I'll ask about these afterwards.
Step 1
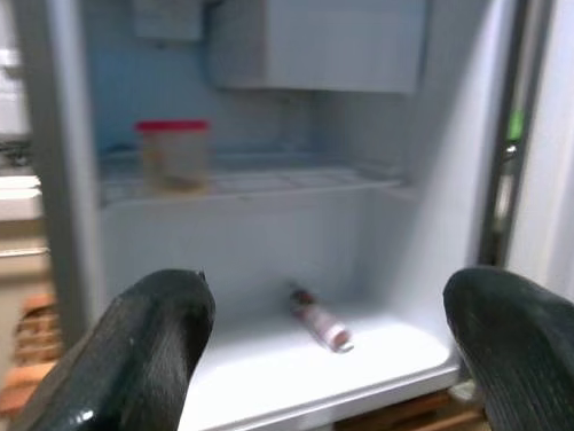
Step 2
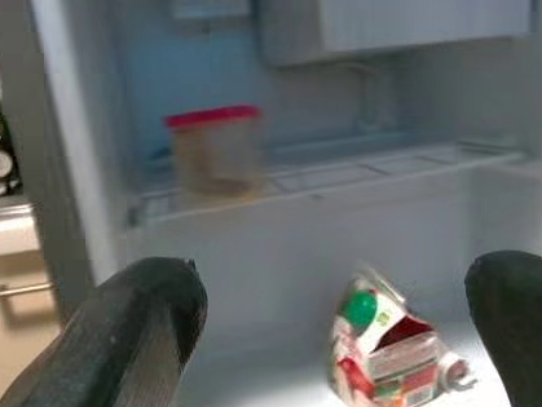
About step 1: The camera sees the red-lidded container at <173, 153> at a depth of 43.5 cm.
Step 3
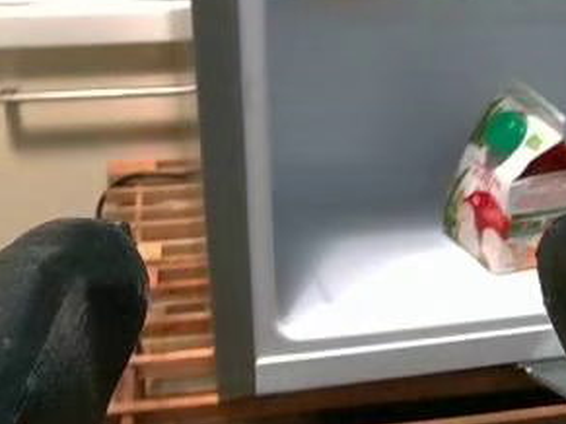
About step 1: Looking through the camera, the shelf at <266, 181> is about 54.0 cm away.
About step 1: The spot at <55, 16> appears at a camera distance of 28.4 cm.
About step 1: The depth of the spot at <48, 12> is 28.0 cm.
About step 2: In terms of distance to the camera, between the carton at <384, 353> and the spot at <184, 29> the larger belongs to the spot at <184, 29>.
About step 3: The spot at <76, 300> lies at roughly 8.0 cm from the camera.
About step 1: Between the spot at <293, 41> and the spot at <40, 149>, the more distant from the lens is the spot at <293, 41>.
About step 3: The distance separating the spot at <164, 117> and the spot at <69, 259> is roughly 77.6 cm.
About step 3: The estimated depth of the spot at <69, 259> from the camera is 8.3 cm.
